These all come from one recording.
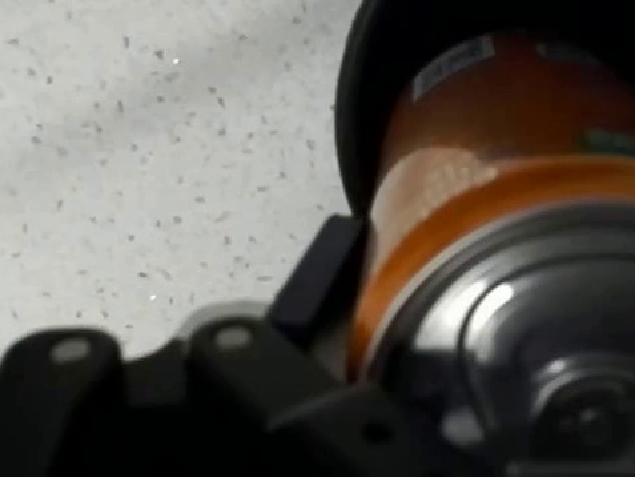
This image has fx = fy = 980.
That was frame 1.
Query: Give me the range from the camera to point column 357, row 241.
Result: approx. 6.0 inches
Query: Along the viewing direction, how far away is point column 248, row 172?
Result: approx. 10.7 inches
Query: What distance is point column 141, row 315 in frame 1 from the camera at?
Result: approx. 11.7 inches
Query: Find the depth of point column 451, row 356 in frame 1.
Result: approx. 4.6 inches
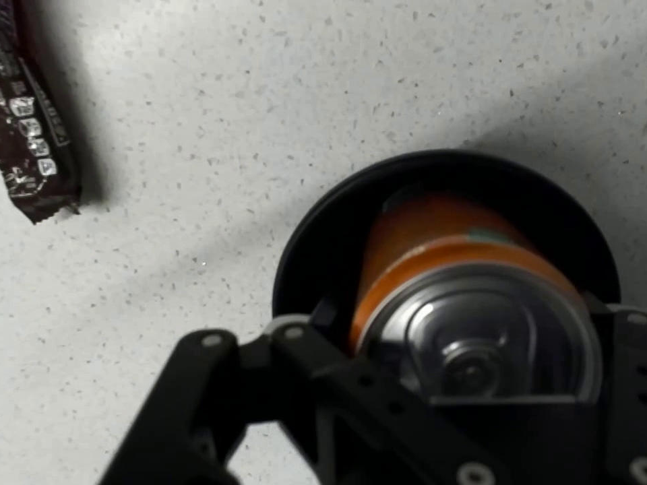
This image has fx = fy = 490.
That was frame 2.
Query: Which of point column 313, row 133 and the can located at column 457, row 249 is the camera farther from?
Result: point column 313, row 133
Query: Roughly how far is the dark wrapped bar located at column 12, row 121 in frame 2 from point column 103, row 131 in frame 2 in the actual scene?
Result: approx. 1.3 inches
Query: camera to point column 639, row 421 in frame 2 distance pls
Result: approx. 3.1 inches
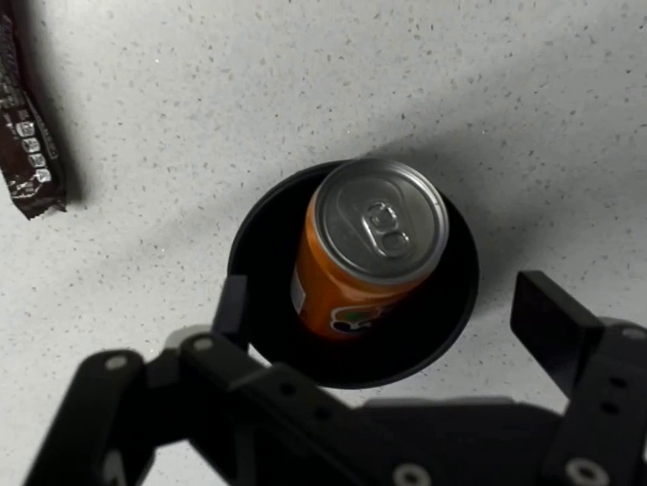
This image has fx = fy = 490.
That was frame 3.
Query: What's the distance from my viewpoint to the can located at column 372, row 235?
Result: approx. 7.5 inches
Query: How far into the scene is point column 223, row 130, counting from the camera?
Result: approx. 10.8 inches
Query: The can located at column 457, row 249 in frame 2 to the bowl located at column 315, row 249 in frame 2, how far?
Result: approx. 3.1 inches
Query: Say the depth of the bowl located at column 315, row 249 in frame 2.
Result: approx. 7.4 inches
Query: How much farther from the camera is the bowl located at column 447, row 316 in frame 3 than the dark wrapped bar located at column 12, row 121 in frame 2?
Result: 1.4 inches
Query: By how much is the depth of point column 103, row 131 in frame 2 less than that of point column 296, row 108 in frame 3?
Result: 1.6 inches
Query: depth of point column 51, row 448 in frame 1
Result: approx. 4.0 inches
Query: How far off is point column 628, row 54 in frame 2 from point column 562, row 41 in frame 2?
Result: approx. 1.0 inches
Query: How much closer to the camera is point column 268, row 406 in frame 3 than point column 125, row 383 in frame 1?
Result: 1.2 inches
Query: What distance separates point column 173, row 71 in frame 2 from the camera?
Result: approx. 8.6 inches
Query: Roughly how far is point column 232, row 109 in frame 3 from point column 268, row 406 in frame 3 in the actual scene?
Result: approx. 8.4 inches
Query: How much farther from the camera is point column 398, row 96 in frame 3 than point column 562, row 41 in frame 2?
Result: 3.0 inches
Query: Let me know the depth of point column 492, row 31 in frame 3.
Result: approx. 10.2 inches
